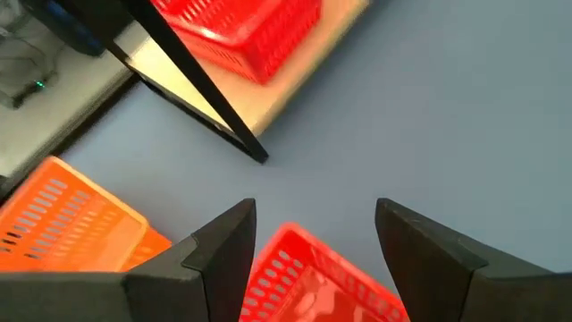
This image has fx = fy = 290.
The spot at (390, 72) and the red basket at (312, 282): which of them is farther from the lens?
spot at (390, 72)
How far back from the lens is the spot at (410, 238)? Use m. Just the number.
0.080
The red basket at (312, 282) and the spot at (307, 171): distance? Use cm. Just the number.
9.3
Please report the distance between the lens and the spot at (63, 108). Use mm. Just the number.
2041
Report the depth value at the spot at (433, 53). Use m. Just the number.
0.278
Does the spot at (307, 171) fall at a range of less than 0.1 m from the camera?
No
